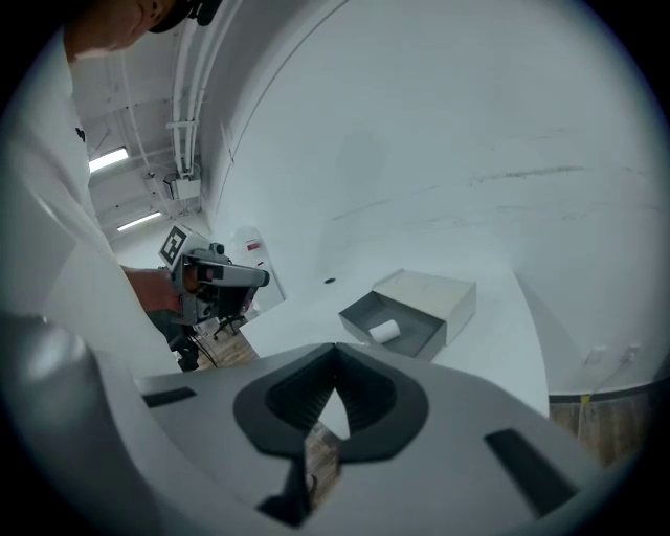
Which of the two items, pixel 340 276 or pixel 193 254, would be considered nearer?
pixel 193 254

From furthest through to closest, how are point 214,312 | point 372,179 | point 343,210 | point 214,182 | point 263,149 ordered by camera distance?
1. point 214,182
2. point 263,149
3. point 343,210
4. point 372,179
5. point 214,312

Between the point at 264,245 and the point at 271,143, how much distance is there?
86.7 cm

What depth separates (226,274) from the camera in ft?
0.61

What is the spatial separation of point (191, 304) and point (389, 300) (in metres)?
0.40

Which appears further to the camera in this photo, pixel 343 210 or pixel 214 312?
pixel 343 210

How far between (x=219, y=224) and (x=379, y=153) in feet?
9.45

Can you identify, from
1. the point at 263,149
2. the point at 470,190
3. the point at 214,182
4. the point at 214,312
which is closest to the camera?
the point at 214,312

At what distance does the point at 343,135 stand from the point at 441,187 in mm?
450

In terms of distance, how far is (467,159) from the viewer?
343 mm

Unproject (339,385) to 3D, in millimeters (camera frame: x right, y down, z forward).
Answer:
(3, 83, 95)

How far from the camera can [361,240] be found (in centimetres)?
71.4

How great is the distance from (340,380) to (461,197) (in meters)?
0.58

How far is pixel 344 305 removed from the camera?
0.53m

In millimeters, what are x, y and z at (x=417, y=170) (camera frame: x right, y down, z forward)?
(277, -331, 456)

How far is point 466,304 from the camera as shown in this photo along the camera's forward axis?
0.865 ft

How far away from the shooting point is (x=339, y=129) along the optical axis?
556 mm

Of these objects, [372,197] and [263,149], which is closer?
[372,197]

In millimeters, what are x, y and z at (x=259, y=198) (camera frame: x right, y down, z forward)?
(-638, -570, 1179)

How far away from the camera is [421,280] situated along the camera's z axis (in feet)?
1.25

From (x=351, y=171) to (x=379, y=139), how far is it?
173 mm

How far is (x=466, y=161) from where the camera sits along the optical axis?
0.35 meters

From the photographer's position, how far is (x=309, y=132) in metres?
0.65
